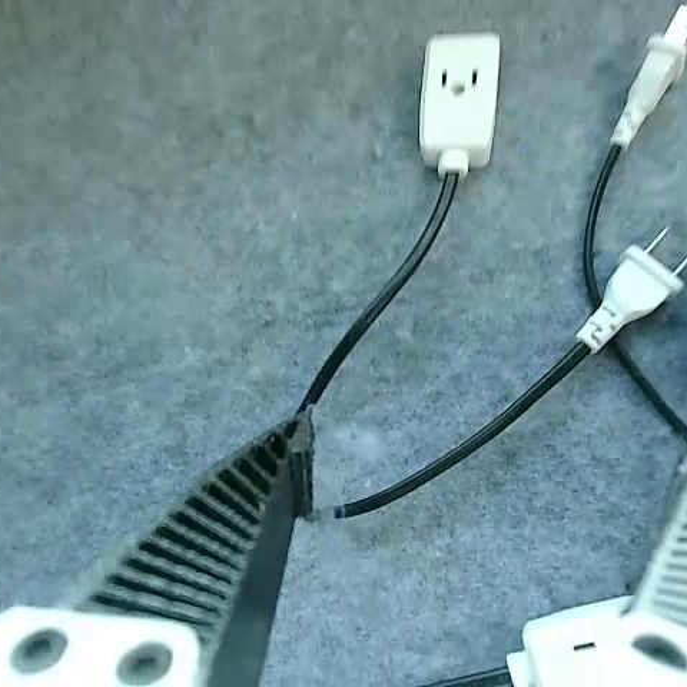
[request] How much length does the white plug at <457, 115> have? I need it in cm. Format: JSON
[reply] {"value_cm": 5.8}
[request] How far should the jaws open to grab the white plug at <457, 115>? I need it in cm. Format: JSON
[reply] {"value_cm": 3.1}
